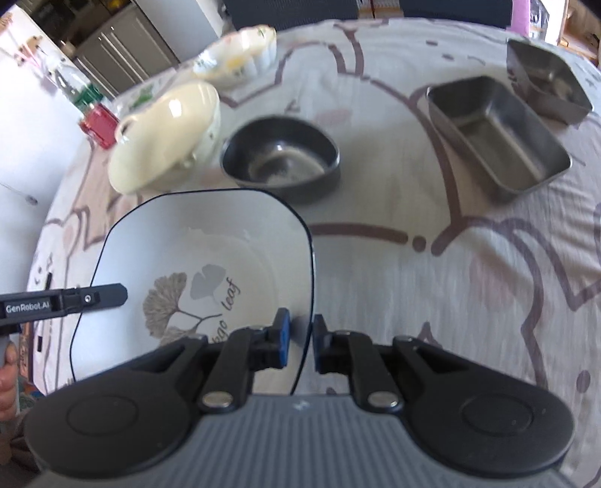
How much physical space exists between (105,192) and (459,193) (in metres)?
0.446

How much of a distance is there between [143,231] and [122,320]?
71mm

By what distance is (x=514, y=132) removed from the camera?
0.631 ft

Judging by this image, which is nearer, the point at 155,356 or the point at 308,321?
the point at 155,356

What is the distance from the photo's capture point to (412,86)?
0.242m

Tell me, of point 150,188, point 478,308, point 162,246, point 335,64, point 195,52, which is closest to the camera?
point 478,308

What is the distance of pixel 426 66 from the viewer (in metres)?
0.249

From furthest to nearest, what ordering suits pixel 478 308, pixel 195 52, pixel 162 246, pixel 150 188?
pixel 195 52
pixel 150 188
pixel 162 246
pixel 478 308

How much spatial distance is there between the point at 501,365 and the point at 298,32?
1.664ft

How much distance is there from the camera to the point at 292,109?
272mm

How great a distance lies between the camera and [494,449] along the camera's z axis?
3.4cm

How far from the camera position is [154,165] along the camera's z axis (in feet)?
1.021

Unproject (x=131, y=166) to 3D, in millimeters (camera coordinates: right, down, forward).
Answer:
(-230, -123, 313)

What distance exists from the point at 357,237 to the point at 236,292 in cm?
9.6

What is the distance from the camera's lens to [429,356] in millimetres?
75

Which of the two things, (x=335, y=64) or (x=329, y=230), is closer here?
(x=329, y=230)

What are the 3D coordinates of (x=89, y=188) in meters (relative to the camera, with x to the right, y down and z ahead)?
(-0.357, -0.115, 0.360)

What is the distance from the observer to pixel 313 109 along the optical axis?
0.865 ft

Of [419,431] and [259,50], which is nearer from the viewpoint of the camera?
[419,431]

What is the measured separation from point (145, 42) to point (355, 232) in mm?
2475

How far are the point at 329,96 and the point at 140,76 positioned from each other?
258.4 centimetres

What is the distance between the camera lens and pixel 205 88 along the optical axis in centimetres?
25.3

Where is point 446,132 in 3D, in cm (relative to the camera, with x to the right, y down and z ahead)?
(13.2, -11.2, 20.8)
